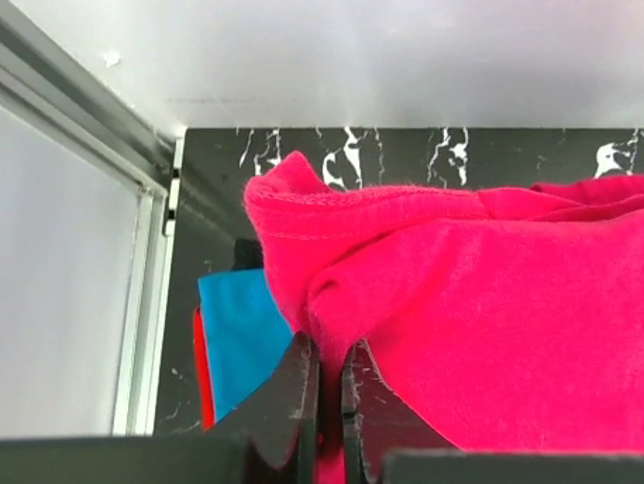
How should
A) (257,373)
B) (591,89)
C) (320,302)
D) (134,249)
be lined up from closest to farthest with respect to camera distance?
(320,302) → (257,373) → (591,89) → (134,249)

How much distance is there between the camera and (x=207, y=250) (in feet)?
1.163

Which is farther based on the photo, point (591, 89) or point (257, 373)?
point (591, 89)

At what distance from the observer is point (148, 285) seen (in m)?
0.371

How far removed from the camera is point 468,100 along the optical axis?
315 mm

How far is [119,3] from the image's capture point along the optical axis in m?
0.252

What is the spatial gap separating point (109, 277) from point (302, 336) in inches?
10.18

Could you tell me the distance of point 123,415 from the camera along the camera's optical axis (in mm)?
349

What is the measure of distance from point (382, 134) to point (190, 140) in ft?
0.420

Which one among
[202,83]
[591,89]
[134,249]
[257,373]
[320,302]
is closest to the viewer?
[320,302]

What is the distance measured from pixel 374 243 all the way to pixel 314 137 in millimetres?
222

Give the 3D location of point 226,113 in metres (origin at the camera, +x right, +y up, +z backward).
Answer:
(-0.060, 0.080, -0.354)

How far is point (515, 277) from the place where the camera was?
17.8cm

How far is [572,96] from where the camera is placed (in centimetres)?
30.0

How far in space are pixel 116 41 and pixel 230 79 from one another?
0.198 ft

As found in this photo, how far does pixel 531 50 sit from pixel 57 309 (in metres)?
0.285

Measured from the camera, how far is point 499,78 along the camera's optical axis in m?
0.289

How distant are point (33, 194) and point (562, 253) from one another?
0.260 meters

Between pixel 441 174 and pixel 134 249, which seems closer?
pixel 441 174

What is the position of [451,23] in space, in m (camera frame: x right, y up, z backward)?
(0.057, 0.096, -0.247)

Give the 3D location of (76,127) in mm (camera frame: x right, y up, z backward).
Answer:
(-137, 63, -315)

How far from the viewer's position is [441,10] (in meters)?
0.239
